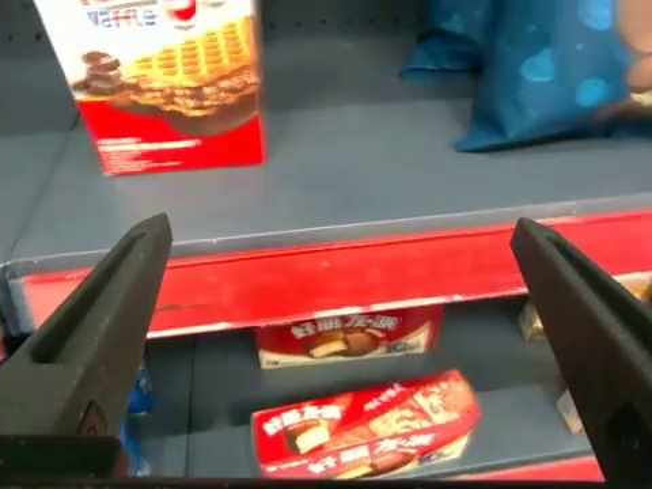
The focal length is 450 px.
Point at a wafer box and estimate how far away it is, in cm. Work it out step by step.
Pixel: (171, 82)
Edge pixels: (71, 88), (263, 81)
Apparent size = √((263 - 71)² + (88 - 81)²) = 192 px
Physical size ≈ 10.7 cm
Distance = focal length · physical size / apparent size = 450 · 10.7 / 192 = 25.1 cm
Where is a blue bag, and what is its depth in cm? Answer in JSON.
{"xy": [573, 68], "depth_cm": 24.7}
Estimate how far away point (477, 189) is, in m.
0.259
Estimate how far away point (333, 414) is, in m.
0.492
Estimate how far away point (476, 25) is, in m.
0.336
